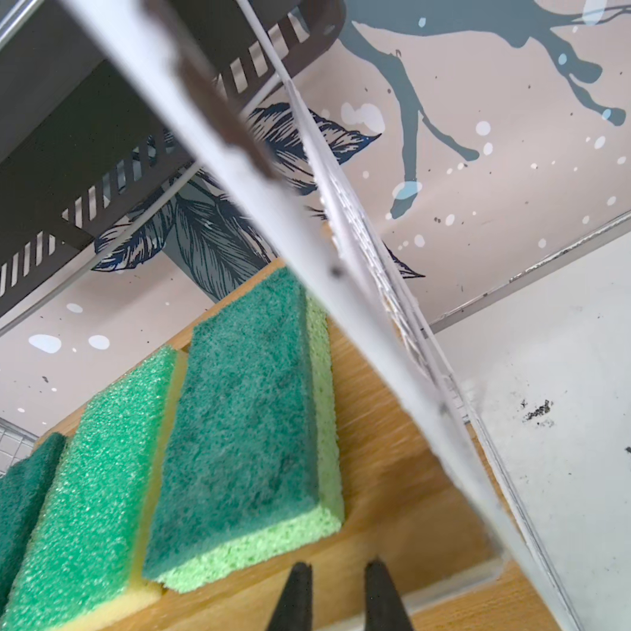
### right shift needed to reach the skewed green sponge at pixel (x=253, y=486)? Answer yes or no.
No

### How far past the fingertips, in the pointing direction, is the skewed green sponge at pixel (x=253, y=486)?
29 mm

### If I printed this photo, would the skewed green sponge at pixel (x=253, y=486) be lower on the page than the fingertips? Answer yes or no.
No

